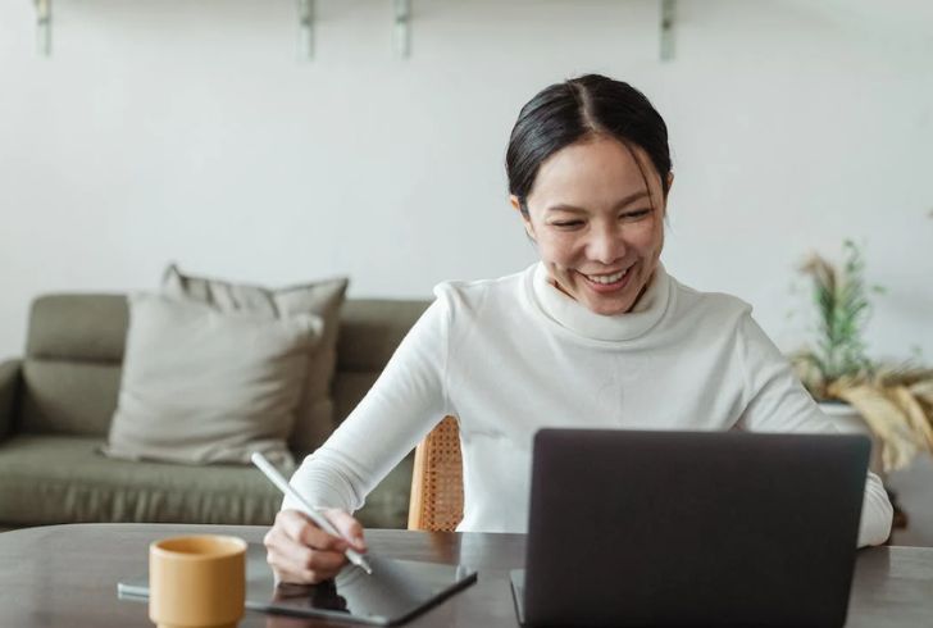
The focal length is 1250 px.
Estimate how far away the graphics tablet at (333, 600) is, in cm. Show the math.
Endpoints: (117, 589), (477, 573)
Actual size ≈ 32.9 cm
Size in the image = sqrt((477 - 117)^2 + (589 - 573)^2) = 360 px
Distance = focal length * actual size / size in the image = 1250 * 32.9 / 360 = 114.2 cm
